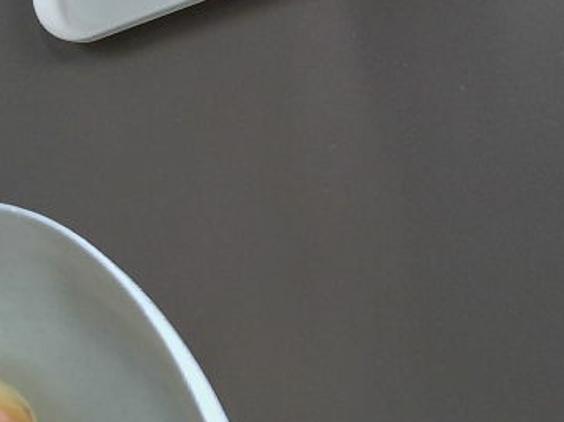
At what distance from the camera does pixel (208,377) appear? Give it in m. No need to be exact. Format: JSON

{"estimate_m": 0.36}

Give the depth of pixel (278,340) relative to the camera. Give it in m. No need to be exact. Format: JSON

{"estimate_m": 0.35}

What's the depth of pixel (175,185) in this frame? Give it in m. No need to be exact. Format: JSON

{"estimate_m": 0.38}

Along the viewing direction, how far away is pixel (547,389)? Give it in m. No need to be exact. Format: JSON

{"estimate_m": 0.31}

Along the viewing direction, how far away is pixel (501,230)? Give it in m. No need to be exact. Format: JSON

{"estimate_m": 0.33}

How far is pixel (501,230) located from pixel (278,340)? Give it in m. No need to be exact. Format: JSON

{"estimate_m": 0.11}

